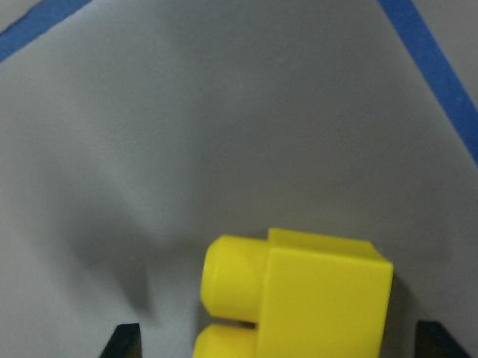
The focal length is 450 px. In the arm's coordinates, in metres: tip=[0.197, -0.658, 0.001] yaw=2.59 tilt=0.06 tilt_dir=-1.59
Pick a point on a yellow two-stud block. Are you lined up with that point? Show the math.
Yellow two-stud block: pixel (322, 313)
Going straight down, the gripper lands at: (280, 328)
Gap right in the image ≈ 0.010 m
Gap up in the image ≈ 0.019 m
Image right, in the arm's axes = (cos(yaw), sin(yaw)) = (cos(2.59), sin(2.59)) = (-0.852, 0.524)
Image up, in the arm's axes = (-sin(yaw), cos(yaw)) = (-0.524, -0.852)
Move = gap right × image right + gap up × image up = 0.010 × (-0.852, 0.524) + 0.019 × (-0.524, -0.852) = (-0.018, -0.011) m
New position = tip + move = (0.197, -0.658) + (-0.018, -0.011) = (0.179, -0.669) m
Distance to move = √((-0.018)² + (-0.011)²) = 0.021 m
Lined up (within 0.02 m)? 0.021 ≥ 0.02, so no
